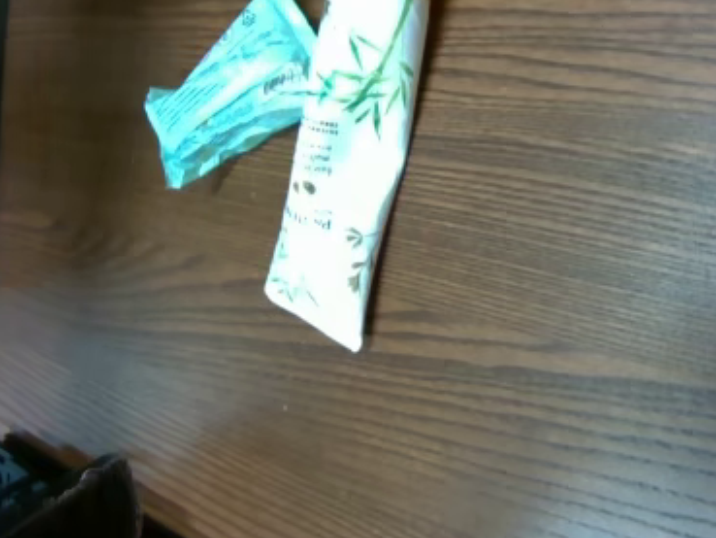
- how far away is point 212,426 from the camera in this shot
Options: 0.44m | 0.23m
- 0.44m
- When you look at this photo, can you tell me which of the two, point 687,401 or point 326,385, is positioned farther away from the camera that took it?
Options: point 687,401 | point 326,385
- point 326,385
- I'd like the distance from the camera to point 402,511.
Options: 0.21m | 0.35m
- 0.35m
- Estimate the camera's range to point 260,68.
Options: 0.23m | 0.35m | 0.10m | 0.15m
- 0.35m
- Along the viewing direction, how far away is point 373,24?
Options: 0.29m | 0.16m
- 0.29m
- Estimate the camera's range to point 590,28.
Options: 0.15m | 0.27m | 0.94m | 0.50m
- 0.27m
